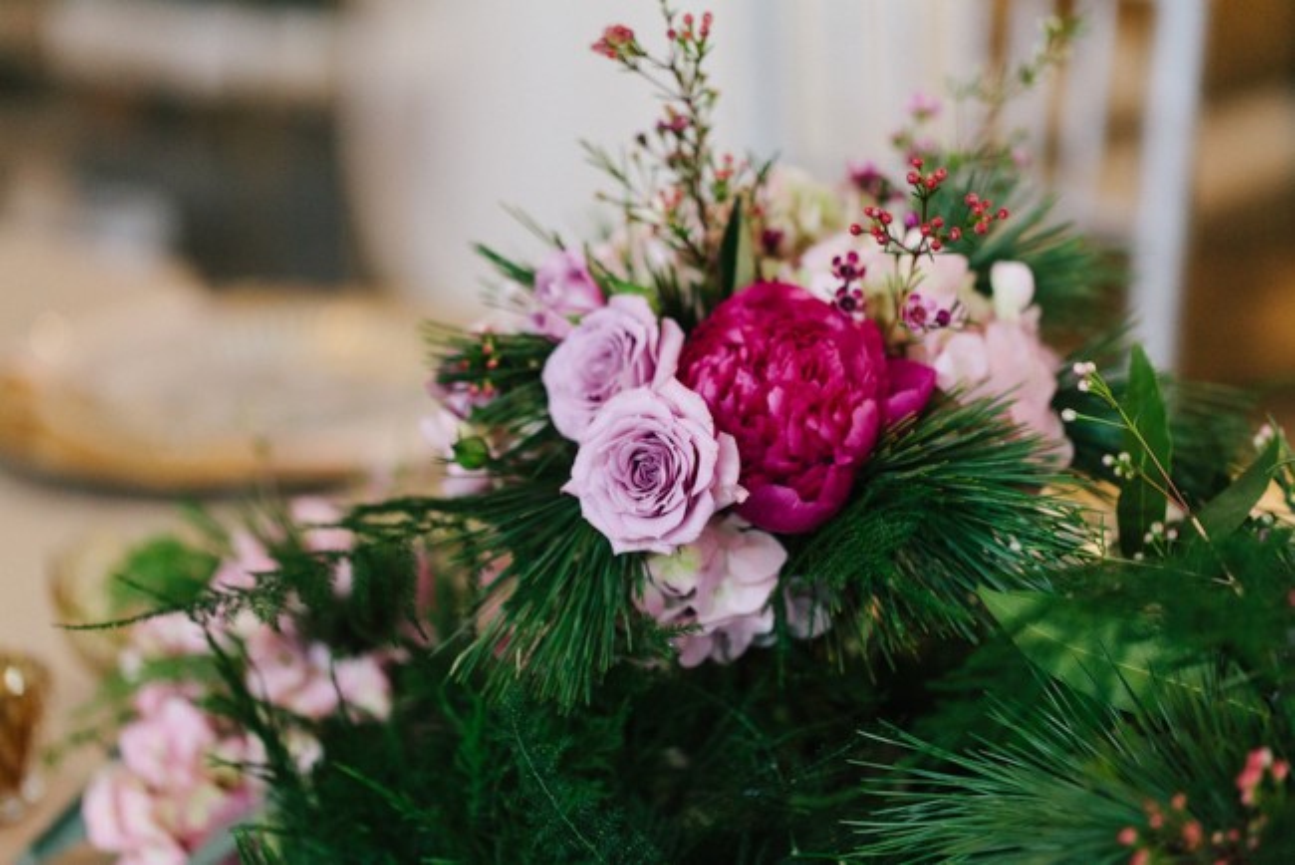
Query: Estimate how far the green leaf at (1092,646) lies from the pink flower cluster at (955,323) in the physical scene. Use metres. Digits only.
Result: 0.132
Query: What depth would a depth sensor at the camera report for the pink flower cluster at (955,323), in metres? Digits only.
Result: 0.750
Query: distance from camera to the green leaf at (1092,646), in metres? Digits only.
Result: 0.667
